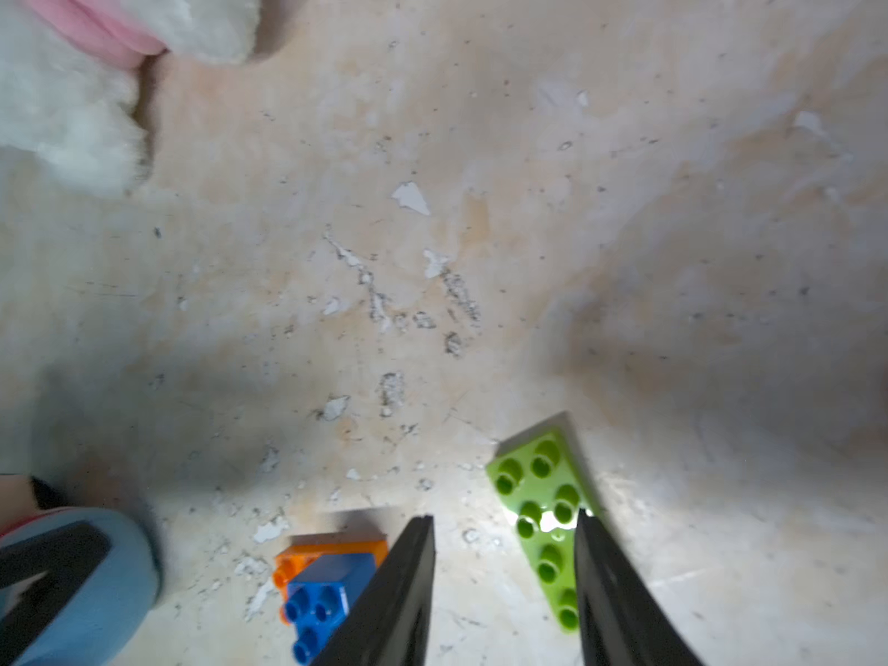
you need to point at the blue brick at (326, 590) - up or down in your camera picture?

Down.

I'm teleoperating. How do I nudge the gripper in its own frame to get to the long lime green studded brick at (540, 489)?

Right: 0.7 inches; down: 0.9 inches; forward: 1.4 inches.

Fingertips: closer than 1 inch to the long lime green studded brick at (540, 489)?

No.

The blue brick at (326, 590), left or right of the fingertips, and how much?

Left: 2.6 inches.

